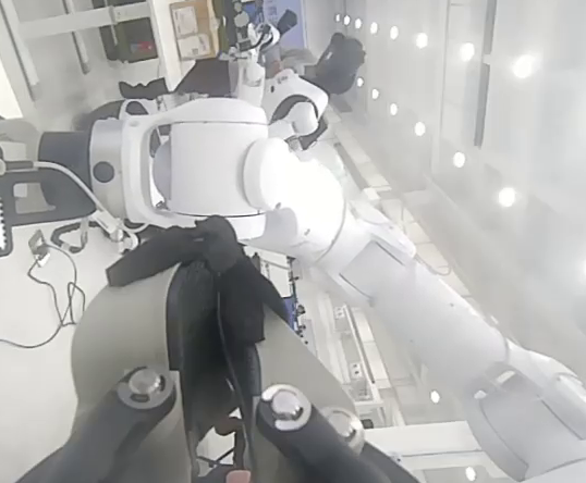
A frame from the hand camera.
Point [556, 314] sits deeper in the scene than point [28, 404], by 11.3 feet.
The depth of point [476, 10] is 18.4 feet.
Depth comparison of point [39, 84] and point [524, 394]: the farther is point [39, 84].
